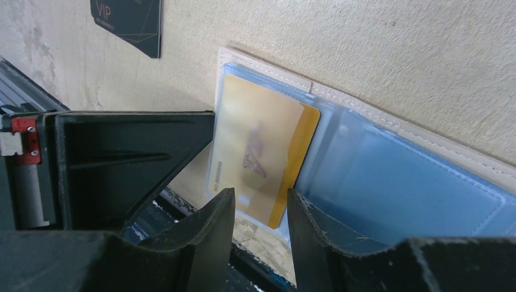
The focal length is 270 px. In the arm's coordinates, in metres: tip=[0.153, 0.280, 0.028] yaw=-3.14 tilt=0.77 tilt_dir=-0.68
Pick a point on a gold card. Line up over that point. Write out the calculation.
Gold card: pixel (266, 125)
Where the gripper would land: (271, 188)
Offset right in the picture: about -0.004 m
Offset up in the picture: about 0.039 m
Picture right, in the arm's axes = (cos(yaw), sin(yaw)) = (cos(-3.14), sin(-3.14)) = (-1.000, -0.002)
Picture up, in the arm's axes = (-sin(yaw), cos(yaw)) = (0.002, -1.000)
Move = offset right * picture right + offset up * picture up = -0.004 * (-1.000, -0.002) + 0.039 * (0.002, -1.000) = (0.004, -0.039) m
Goal = tip + move = (0.153, 0.280) + (0.004, -0.039) = (0.157, 0.241) m
Distance to move = sqrt(0.004^2 + (-0.039)^2) = 0.039 m
Lined up to begin with (within 0.02 m)? 0.039 >= 0.02, so no
